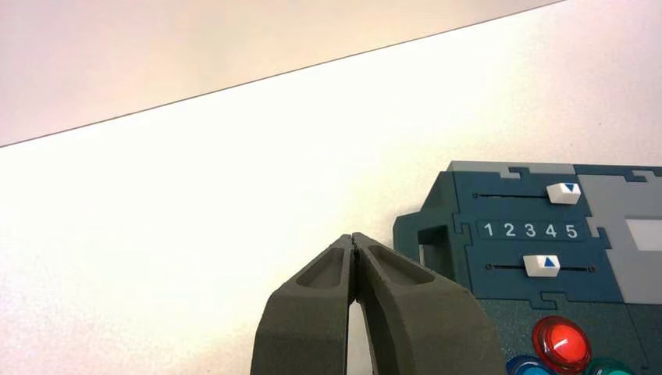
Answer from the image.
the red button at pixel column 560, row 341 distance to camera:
0.200 meters
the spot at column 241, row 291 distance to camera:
0.303 meters
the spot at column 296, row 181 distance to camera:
0.358 meters
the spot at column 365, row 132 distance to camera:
0.390 meters
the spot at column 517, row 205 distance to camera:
0.253 meters
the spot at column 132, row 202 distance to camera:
0.346 meters
